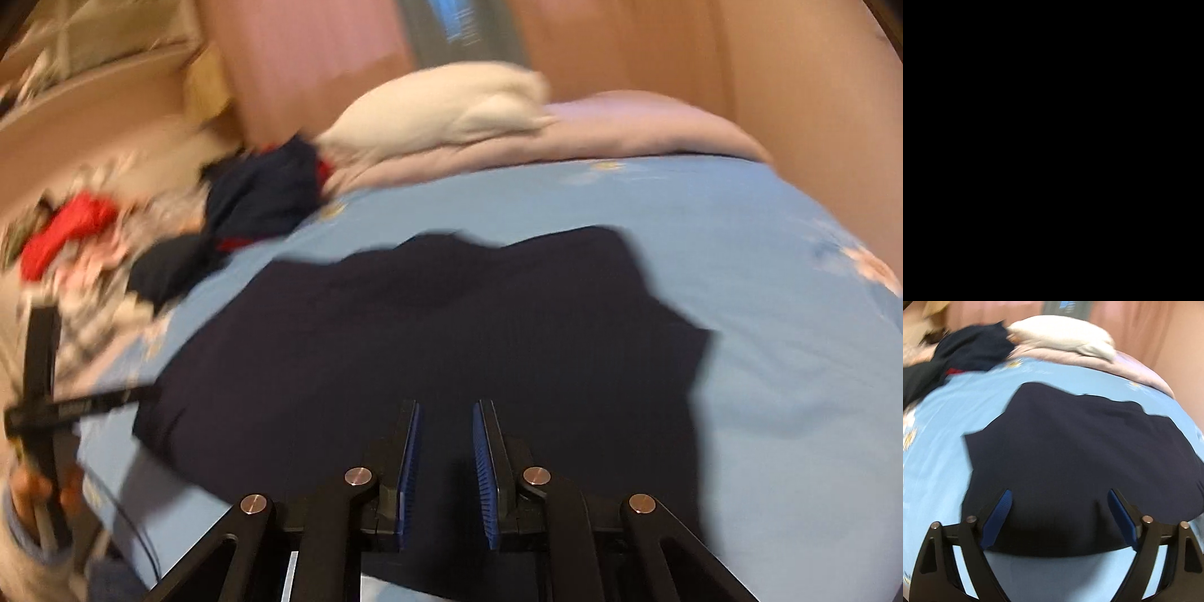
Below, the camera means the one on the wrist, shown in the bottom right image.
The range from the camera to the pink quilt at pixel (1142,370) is 60.3 centimeters.
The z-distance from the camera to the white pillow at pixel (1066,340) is 49.2 centimeters.
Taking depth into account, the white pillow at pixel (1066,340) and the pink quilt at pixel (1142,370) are 47.1 centimeters apart.
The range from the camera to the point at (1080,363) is 56.0 centimeters.
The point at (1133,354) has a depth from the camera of 105.2 centimeters.
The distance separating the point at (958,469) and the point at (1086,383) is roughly 41.8 centimeters.
